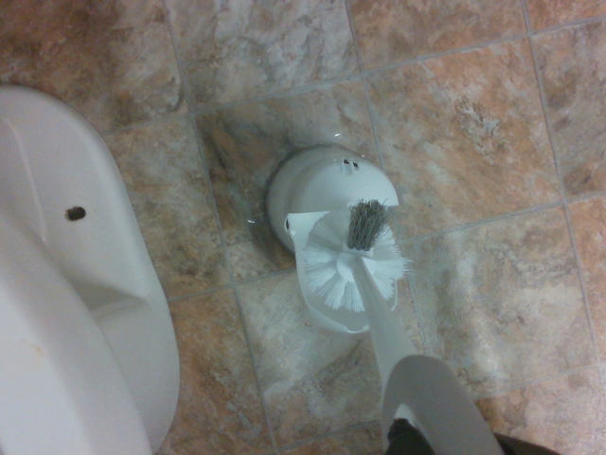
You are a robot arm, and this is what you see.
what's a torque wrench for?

It tightens a bolt or nut to a set torque.

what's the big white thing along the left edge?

It's part of a toilet, showing the bowl and base.

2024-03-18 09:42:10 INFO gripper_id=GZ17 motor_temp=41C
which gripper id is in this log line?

GZ17

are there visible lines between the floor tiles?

Yes, there are.

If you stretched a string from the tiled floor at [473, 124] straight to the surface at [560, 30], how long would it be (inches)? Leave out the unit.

5.9

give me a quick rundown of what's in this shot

Looking down at a bathroom floor with mottled brown and grey tiles. A white toilet brush with a grey tuft of bristles is held over its white holder. Part of a white toilet shows on the left.

